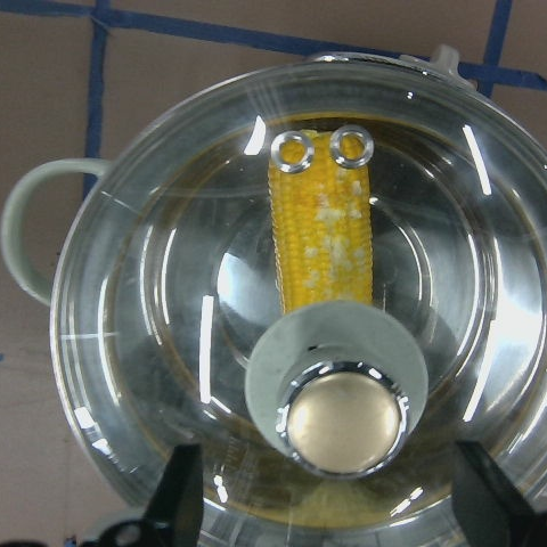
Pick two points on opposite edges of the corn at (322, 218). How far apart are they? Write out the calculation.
Real size ≈ 4.5 cm
Endpoints: (273, 223), (370, 215)
Size in the image = √((370 − 273)² + (223 − 215)²) = 97 px
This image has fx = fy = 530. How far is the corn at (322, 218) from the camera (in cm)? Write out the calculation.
Depth = focal length × real size / size in the image = 530 × 4.5 / 97 = 24.6 cm
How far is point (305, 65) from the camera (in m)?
0.211
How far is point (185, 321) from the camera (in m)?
0.308
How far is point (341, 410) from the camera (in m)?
0.178
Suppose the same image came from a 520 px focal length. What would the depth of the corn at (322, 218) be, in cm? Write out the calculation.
Depth = focal length × real size / size in the image = 520 × 4.5 / 97 = 24.1 cm
